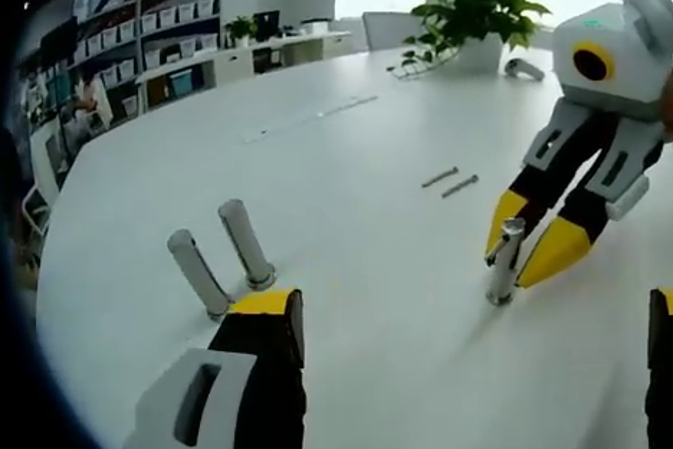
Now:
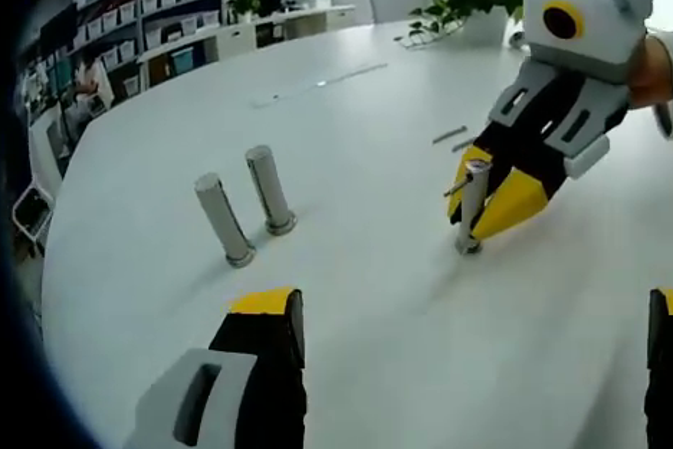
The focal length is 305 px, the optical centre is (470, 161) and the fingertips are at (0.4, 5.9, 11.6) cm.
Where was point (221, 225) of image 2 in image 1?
[198, 281]
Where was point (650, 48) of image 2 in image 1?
out of view
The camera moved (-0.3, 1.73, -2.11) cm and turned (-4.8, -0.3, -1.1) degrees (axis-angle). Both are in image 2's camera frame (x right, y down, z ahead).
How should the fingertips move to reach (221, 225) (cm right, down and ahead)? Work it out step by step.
Match in image 1: (198, 281)
Lens distortion: too large to triangulate
Estimated depth ≈ 14.0 cm
Right of the camera ≈ -15.5 cm
Down from the camera ≈ 3.9 cm
Offset = (right, down, depth) − fingertips = (-15.5, 3.9, 14.0) − (0.4, 5.9, 11.6) = (-15.9, -2.0, 2.4) cm
Is that point where the fingertips would close? no
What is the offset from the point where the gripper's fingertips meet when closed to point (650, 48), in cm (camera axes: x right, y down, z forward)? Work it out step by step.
Match in image 1: out of view, so can't triangulate
Estimated depth ≈ 18.4 cm
Right of the camera ≈ 13.2 cm
Down from the camera ≈ -8.3 cm
Offset = (right, down, depth) − fingertips = (13.2, -8.3, 18.4) − (0.4, 5.9, 11.6) = (12.8, -14.2, 6.8) cm
Is that point where the fingertips would close? no
